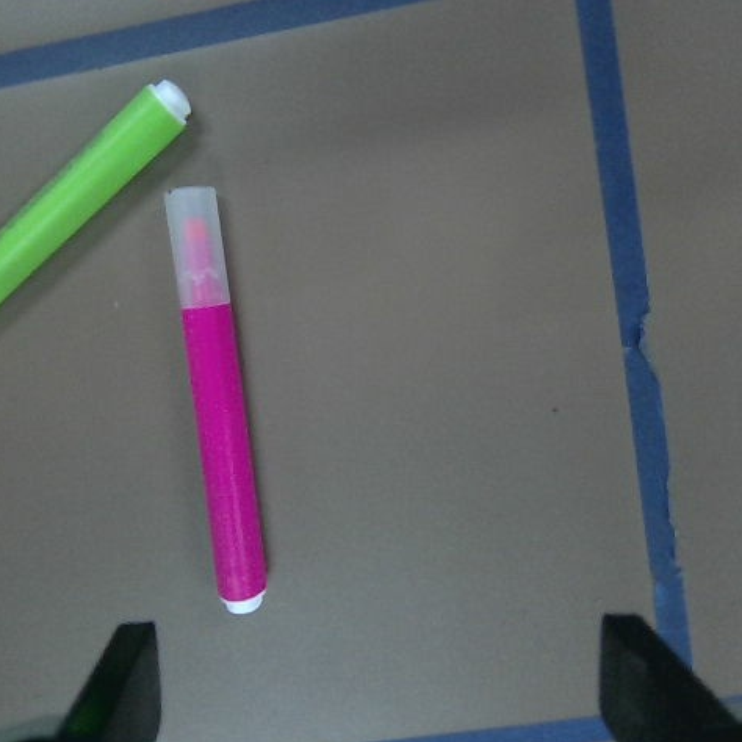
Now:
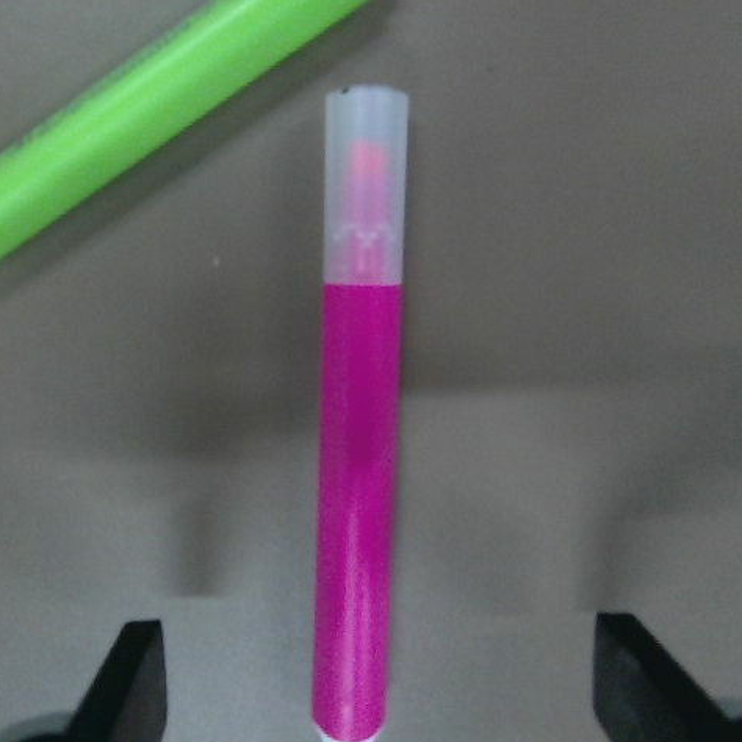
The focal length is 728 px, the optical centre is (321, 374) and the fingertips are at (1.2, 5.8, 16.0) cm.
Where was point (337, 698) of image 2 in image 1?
[227, 573]
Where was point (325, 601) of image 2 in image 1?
[212, 508]
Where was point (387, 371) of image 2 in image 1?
[229, 359]
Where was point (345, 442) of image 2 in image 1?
[209, 404]
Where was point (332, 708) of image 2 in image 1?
[225, 580]
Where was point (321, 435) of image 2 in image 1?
[195, 404]
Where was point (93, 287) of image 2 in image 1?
[41, 333]
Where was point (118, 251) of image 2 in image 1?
[53, 308]
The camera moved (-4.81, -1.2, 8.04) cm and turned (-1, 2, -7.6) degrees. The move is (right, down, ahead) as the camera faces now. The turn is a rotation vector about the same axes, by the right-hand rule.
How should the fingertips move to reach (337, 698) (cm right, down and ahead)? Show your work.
In image 1: (227, 573)
Lens distortion: small
With the camera's turn undone = (227, 573) rotated by (1, -2, 7.6) degrees = (177, 545)
Shift in x = 177 - 337 = -160 px
Pixels from centre = 177 - 321 = -144 px
Depth = (focal length × move right - pixels from centre × move ahead) / shift = (728 × (-4.81) - (-144) × 8.04) / (-160) = (-3501.68 - (-1157.76)) / (-160) = -2343.92 / (-160) = 14.6 cm
Right of the camera = (x - centre x) × depth / focal length = (337 - 321) × 14.6 / 728 = 0.3 cm
Down from the camera = (y - centre y) × depth / focal length = (698 - 374) × 14.6 / 728 = 6.5 cm
From the fingertips = (right, down, depth) - fingertips = (0.3, 6.5, 14.6) - (1.2, 5.8, 16.0) = (-0.9, 0.7, -1.4) cm
Between the fingers? yes
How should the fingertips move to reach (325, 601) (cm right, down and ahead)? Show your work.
In image 1: (212, 508)
Lens distortion: small
With the camera's turn undone = (212, 508) rotated by (1, -2, 7.6) degrees = (170, 478)
Shift in x = 170 - 325 = -155 px
Pixels from centre = 170 - 321 = -151 px
Depth = (focal length × move right - pixels from centre × move ahead) / shift = (728 × (-4.81) - (-151) × 8.04) / (-155) = (-3501.68 - (-1214.04)) / (-155) = -2287.64 / (-155) = 14.8 cm
Right of the camera = (x - centre x) × depth / focal length = (325 - 321) × 14.8 / 728 = 0.1 cm
Down from the camera = (y - centre y) × depth / focal length = (601 - 374) × 14.8 / 728 = 4.6 cm
From the fingertips = (right, down, depth) - fingertips = (0.1, 4.6, 14.8) - (1.2, 5.8, 16.0) = (-1.1, -1.2, -1.2) cm
Between the fingers? maybe
